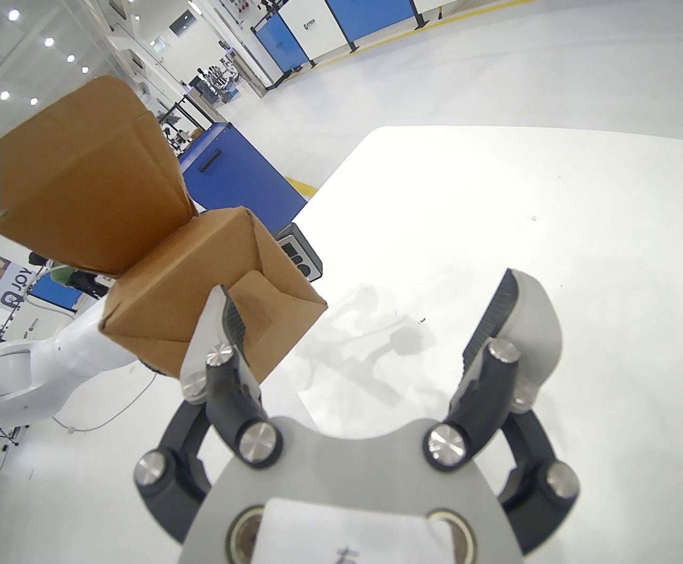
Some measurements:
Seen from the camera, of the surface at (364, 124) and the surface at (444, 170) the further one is the surface at (364, 124).
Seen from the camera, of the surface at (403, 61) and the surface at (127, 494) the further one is the surface at (403, 61).
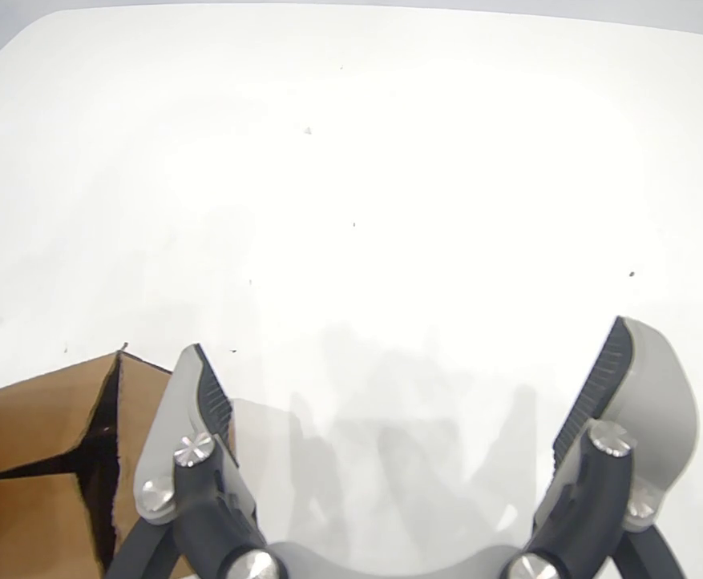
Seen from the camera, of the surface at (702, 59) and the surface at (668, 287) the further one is the surface at (702, 59).
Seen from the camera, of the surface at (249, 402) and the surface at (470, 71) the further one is the surface at (470, 71).
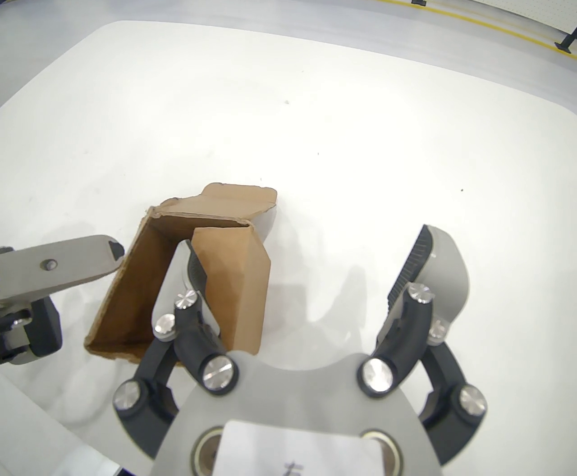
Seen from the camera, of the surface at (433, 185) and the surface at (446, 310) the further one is the surface at (433, 185).
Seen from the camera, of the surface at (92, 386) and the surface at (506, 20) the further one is the surface at (506, 20).
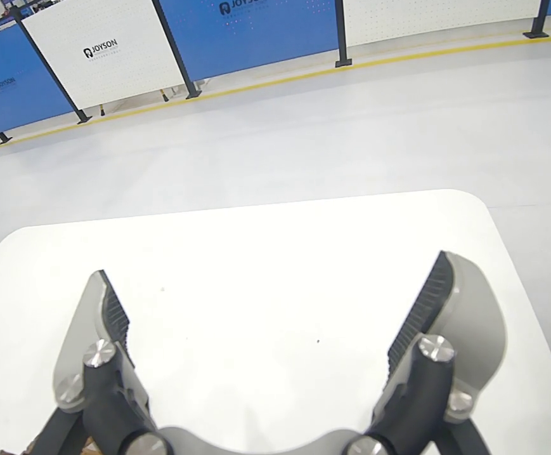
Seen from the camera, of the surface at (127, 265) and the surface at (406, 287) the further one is the surface at (127, 265).
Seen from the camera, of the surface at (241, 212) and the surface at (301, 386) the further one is the surface at (241, 212).
